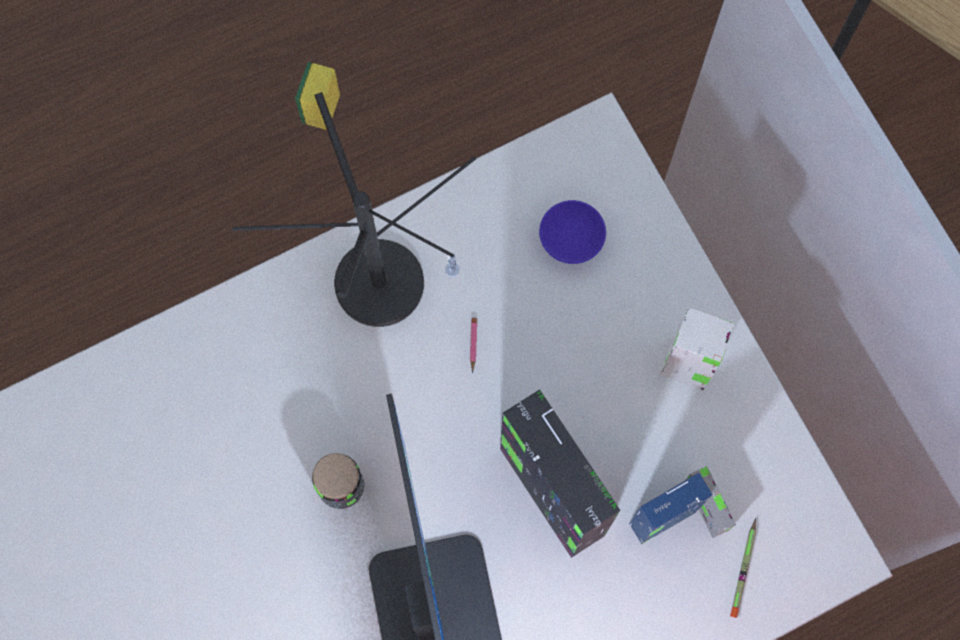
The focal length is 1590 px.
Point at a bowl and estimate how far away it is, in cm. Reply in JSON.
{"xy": [572, 232], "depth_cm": 245.9}
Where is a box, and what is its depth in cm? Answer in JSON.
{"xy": [714, 507], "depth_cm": 228.3}
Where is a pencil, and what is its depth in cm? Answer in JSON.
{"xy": [473, 342], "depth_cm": 240.9}
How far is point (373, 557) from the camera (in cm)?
232.7
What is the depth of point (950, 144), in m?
3.50
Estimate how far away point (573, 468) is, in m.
2.09
